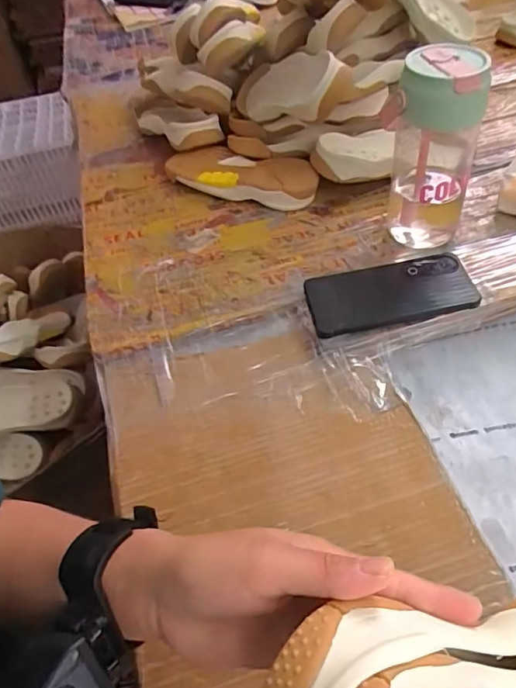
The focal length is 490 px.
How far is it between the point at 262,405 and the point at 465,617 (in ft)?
0.914

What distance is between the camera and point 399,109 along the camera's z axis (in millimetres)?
470

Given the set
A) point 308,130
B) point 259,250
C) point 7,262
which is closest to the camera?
point 259,250

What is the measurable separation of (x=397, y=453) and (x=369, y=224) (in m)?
0.320

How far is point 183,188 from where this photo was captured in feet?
2.288

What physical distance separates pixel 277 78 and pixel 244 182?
0.166m

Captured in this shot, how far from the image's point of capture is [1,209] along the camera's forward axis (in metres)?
1.683

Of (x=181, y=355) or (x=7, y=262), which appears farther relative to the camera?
(x=7, y=262)

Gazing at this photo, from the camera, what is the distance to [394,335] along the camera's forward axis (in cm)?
48.2

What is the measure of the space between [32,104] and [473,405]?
73.39 inches

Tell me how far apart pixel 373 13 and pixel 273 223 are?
32.3 centimetres

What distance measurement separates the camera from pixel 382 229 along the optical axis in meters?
0.608

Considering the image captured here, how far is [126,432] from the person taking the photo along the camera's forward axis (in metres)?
0.459

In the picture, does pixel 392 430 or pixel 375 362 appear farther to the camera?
pixel 375 362

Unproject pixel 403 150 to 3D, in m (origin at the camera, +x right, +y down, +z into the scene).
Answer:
(0.172, -0.226, 0.584)

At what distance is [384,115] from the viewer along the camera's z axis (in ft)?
1.666

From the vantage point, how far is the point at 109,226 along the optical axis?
0.670 m

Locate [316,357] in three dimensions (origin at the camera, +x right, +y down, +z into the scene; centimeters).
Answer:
(5.9, 1.5, 47.6)

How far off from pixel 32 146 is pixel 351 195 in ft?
4.502

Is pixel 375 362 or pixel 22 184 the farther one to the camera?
pixel 22 184

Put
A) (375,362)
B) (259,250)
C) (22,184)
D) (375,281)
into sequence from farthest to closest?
(22,184)
(259,250)
(375,281)
(375,362)

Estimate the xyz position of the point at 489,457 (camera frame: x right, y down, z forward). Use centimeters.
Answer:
(21.2, 10.4, 42.7)

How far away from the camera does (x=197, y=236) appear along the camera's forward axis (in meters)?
0.627
